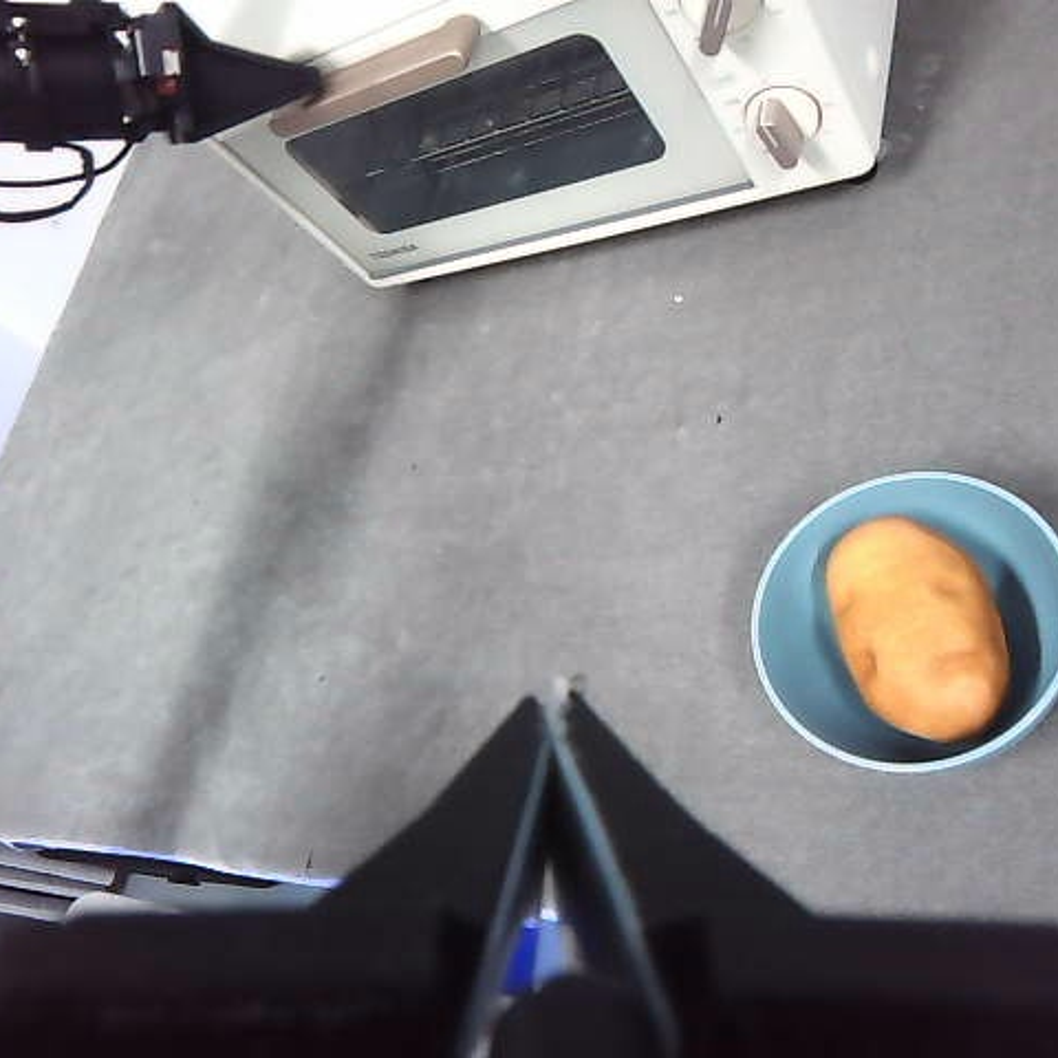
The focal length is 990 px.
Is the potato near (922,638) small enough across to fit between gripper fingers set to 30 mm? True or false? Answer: False.
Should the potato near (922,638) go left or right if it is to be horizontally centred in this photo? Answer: Left.
